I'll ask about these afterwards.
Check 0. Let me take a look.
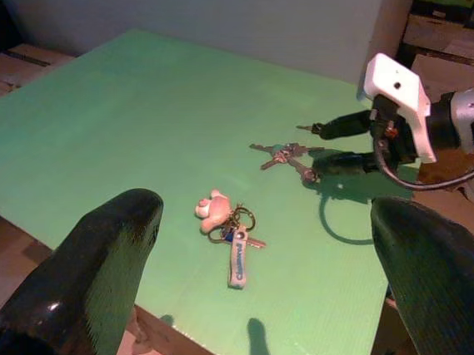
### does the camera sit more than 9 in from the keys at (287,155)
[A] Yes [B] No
[A] Yes

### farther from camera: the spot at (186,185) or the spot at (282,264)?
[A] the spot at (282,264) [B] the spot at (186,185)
[B] the spot at (186,185)

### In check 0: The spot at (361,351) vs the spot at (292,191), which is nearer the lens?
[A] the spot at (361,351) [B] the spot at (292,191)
[A] the spot at (361,351)

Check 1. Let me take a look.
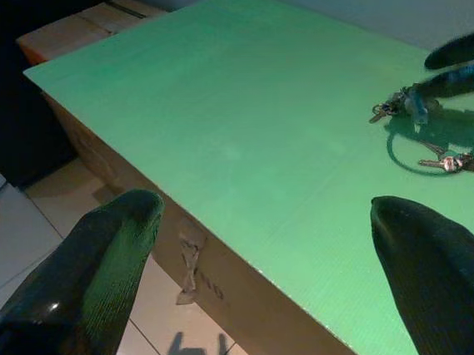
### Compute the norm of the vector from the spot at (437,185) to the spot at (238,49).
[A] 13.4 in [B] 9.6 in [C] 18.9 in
[A] 13.4 in

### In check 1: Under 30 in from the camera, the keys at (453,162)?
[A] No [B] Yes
[B] Yes

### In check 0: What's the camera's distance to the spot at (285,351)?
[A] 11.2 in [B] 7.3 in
[A] 11.2 in

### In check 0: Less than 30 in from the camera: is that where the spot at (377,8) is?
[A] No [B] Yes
[B] Yes

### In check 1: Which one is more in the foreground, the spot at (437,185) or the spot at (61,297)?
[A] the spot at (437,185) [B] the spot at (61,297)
[B] the spot at (61,297)

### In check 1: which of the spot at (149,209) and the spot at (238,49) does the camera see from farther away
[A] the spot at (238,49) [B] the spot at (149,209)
[A] the spot at (238,49)

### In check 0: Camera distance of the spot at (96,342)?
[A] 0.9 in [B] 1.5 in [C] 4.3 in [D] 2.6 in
[D] 2.6 in

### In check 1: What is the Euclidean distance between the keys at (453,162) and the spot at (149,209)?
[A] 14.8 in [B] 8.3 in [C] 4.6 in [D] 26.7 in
[A] 14.8 in

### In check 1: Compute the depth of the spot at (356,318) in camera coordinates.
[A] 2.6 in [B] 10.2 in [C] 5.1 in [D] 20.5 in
[B] 10.2 in

